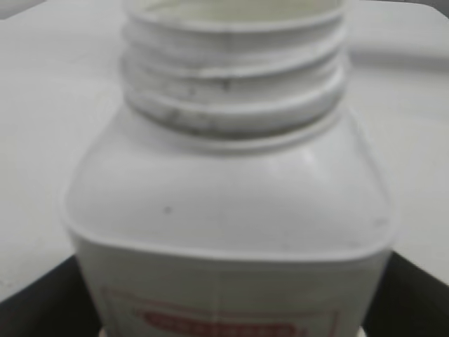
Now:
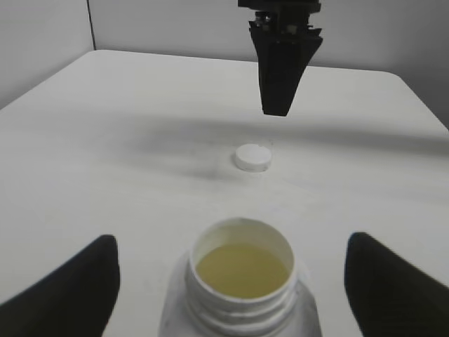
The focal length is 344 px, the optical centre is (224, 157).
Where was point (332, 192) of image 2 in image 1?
[352, 107]
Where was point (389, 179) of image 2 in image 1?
[422, 94]
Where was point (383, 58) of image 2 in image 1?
out of view
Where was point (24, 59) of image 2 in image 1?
out of view
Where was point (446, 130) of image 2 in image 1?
out of view
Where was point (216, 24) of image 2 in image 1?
out of view
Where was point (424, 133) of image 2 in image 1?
out of view
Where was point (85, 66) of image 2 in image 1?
out of view
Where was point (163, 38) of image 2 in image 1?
out of view
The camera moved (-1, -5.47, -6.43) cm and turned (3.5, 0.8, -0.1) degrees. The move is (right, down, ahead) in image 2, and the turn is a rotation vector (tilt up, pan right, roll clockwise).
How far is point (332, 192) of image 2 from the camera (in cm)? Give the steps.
In image 1: (352, 107)
Lens distortion: small
With the camera's turn undone = (352, 107) rotated by (-3.5, -0.8, 0.1) degrees = (346, 129)
Parallax in y = 129 - 192 = -63 px
Pixels from centre = 129 - 157 = -28 px
Depth = (focal length · move down - pixels from centre · move ahead) / parallax = (344 · (-5.47) - (-28) · (-6.43)) / (-63) = (-1881.68 - 180.04) / (-63) = -2061.72 / (-63) = 32.7 cm
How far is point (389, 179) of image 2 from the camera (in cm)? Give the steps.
In image 1: (422, 94)
Lens distortion: small
With the camera's turn undone = (422, 94) rotated by (-3.5, -0.8, 0.1) degrees = (414, 116)
Parallax in y = 116 - 179 = -63 px
Pixels from centre = 116 - 157 = -41 px
Depth = (focal length · move down - pixels from centre · move ahead) / parallax = (344 · (-5.47) - (-41) · (-6.43)) / (-63) = (-1881.68 - 263.63) / (-63) = -2145.31 / (-63) = 34.1 cm
